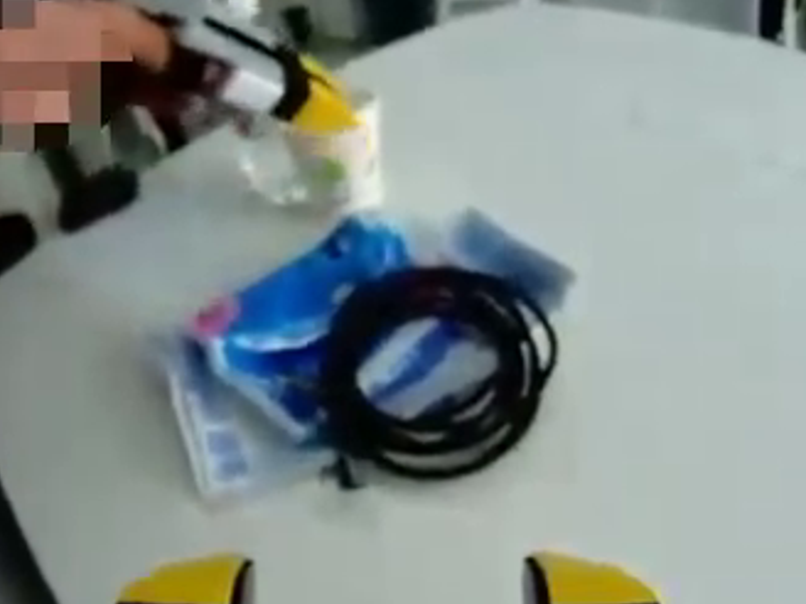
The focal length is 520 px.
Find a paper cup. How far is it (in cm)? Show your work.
Position in the image: (337, 163)
Endpoints: (291, 153), (380, 150)
Apparent size = √((380 - 291)² + (153 - 150)²) = 89 px
Physical size ≈ 6.1 cm
Distance = focal length × physical size / apparent size = 520 × 6.1 / 89 = 35.6 cm
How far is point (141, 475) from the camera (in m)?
0.24
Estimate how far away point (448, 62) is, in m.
0.63
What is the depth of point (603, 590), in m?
0.08
